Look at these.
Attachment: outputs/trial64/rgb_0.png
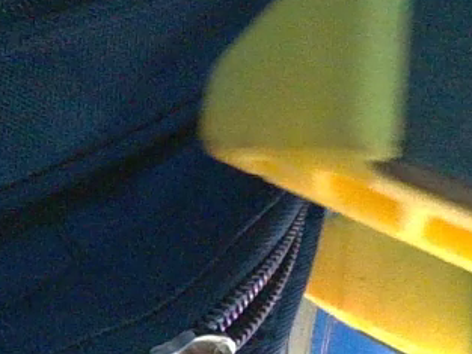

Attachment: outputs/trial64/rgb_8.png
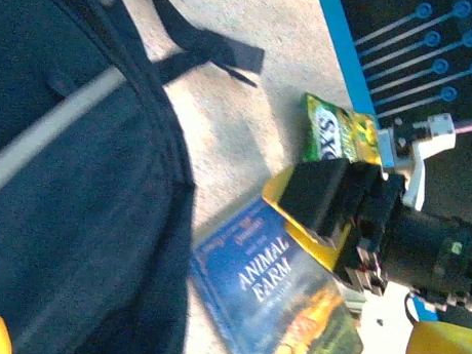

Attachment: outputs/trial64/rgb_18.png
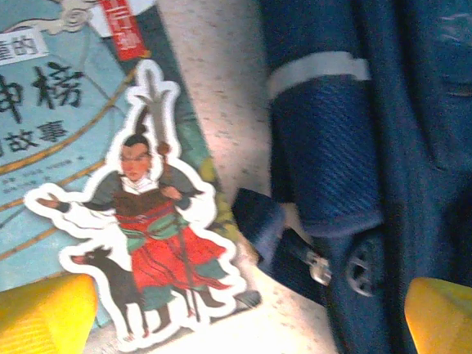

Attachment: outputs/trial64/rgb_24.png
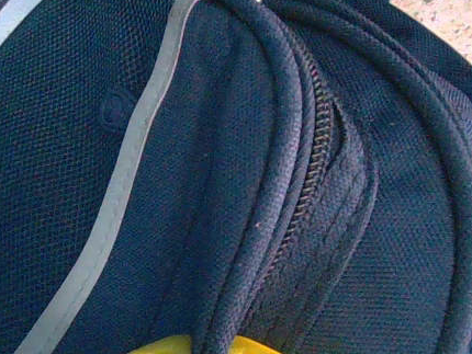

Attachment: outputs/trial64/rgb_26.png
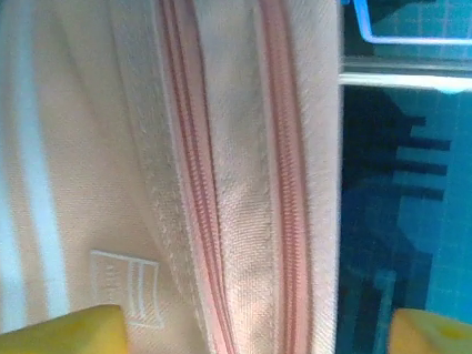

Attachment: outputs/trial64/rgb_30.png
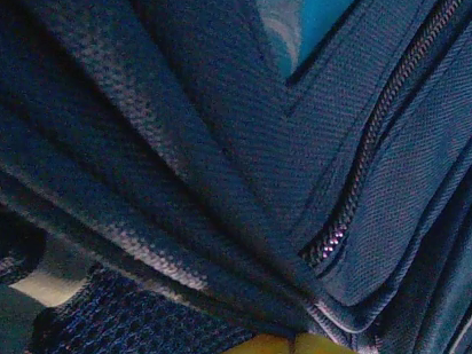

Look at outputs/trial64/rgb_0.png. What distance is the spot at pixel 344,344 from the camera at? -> The spot at pixel 344,344 appears at a camera distance of 23.4 cm.
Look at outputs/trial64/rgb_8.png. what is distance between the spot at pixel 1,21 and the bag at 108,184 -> Straight-line distance, the spot at pixel 1,21 to the bag at 108,184: 9.8 cm.
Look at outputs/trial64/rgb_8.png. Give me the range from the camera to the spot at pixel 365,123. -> Relative to the camera, the spot at pixel 365,123 sits at a depth of 50.4 cm.
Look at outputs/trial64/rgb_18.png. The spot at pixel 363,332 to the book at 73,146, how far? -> Between the spot at pixel 363,332 and the book at 73,146, the distance is 17.3 cm.
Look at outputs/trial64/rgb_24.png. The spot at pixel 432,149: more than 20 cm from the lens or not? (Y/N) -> N
